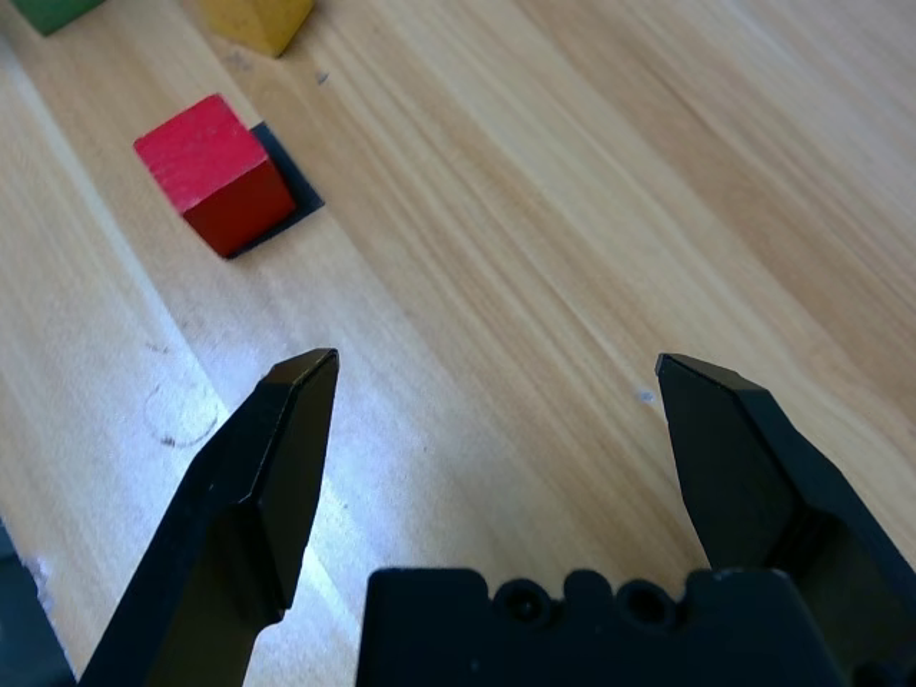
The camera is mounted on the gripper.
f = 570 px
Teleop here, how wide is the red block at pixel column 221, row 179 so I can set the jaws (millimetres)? 38
